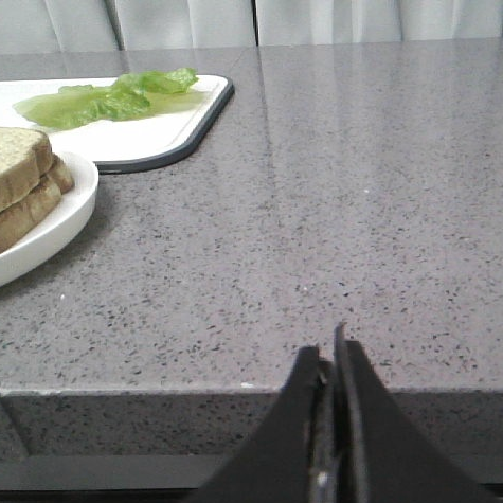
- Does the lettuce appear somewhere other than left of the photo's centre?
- No
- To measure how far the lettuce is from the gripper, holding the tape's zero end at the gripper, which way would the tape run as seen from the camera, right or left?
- Left
